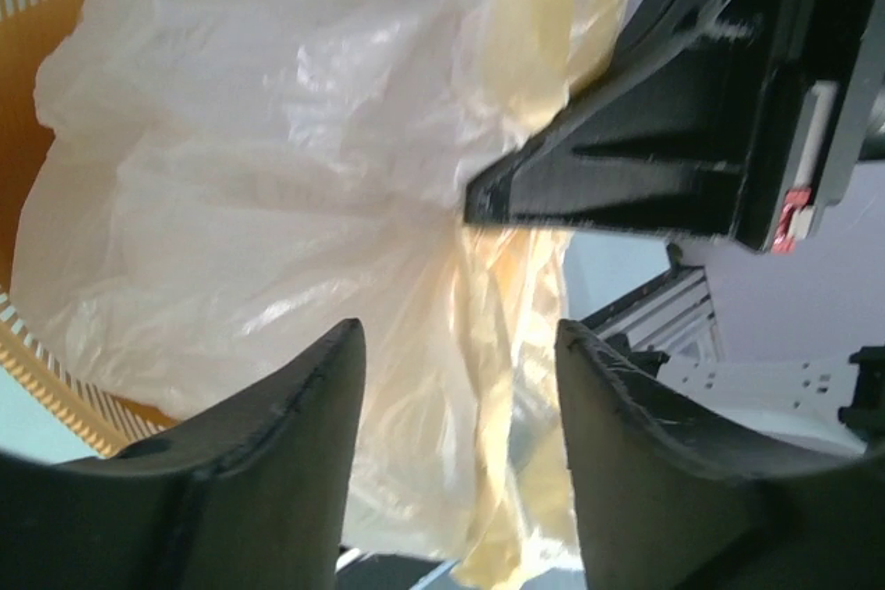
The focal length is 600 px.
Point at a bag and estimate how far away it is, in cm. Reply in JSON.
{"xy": [290, 173], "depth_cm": 18.1}
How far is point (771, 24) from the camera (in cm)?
16.0
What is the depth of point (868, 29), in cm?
15.1
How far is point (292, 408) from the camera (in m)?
0.088
